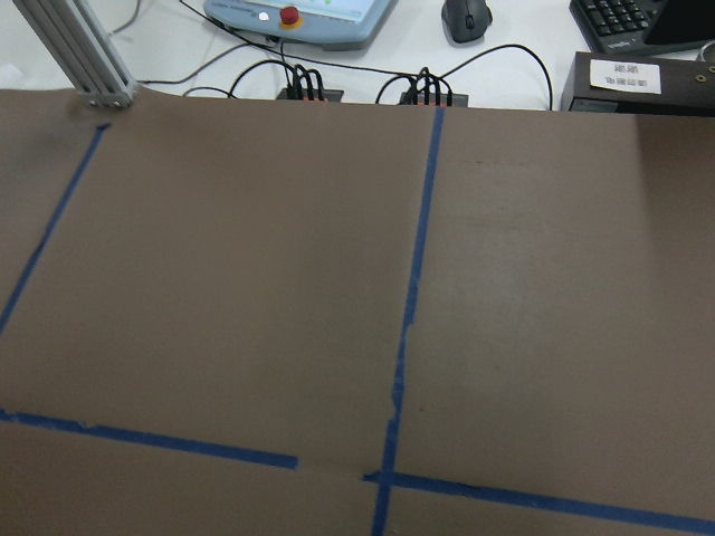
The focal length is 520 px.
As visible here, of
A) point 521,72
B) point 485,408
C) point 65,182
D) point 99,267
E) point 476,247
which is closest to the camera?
point 485,408

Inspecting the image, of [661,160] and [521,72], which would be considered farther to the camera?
[521,72]

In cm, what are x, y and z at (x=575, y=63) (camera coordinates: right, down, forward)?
(27.3, -25.6, 65.0)

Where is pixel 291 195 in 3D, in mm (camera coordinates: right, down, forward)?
(-72, -75, 549)

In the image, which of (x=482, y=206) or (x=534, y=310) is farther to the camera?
(x=482, y=206)

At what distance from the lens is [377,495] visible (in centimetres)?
40.2

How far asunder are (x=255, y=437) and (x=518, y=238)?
302mm

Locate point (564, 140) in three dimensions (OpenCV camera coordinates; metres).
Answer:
(0.219, -0.134, 0.550)

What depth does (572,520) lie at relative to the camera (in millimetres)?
381

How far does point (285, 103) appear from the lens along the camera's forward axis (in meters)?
0.616

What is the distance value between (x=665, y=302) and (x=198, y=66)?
73.2 cm

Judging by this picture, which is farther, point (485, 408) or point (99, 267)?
point (99, 267)

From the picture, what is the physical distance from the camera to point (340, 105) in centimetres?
60.6

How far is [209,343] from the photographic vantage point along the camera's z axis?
18.80 inches

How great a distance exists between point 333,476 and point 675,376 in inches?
11.44

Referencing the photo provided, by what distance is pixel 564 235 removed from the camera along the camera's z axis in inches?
19.51

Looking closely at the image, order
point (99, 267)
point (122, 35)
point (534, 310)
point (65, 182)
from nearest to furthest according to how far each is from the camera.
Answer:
point (534, 310) → point (99, 267) → point (65, 182) → point (122, 35)

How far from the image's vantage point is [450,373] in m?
0.443

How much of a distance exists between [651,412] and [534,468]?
0.348 feet

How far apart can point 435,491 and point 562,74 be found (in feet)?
1.984

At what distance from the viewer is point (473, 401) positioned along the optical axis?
43.0cm

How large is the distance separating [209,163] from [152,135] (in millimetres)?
90

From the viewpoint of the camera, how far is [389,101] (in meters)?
0.740
